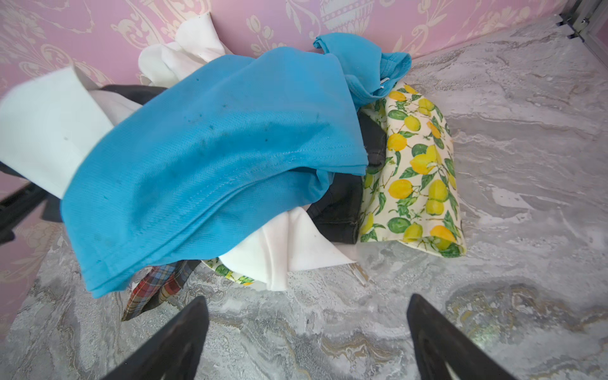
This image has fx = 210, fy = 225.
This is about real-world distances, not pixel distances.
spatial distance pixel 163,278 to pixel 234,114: 29.1 centimeters.
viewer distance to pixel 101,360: 35.5 centimeters.
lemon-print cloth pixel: 417,170
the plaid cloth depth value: 32.3 centimeters.
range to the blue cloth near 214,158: 15.7 centimeters.
